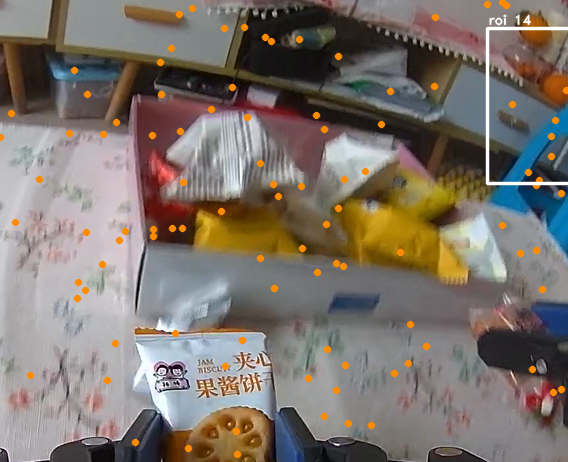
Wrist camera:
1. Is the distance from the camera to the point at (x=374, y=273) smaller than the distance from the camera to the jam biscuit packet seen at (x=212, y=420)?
No.
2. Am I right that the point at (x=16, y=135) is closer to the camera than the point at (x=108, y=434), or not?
No.
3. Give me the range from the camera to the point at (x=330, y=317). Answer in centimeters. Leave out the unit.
28.8
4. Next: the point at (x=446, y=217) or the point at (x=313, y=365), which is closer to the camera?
point at (x=313, y=365)
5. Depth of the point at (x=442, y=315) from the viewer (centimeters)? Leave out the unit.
32.0
